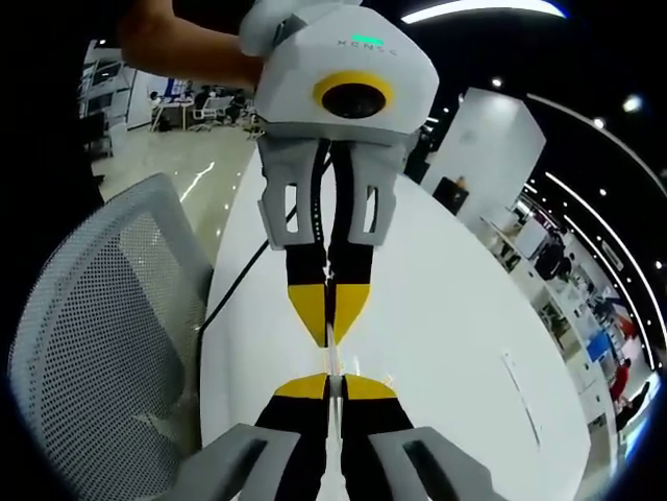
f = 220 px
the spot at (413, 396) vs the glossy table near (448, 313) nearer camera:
The spot at (413, 396)
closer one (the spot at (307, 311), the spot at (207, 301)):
The spot at (307, 311)
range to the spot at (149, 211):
181 mm
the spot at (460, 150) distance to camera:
2090 mm
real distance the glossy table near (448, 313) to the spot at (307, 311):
398 mm
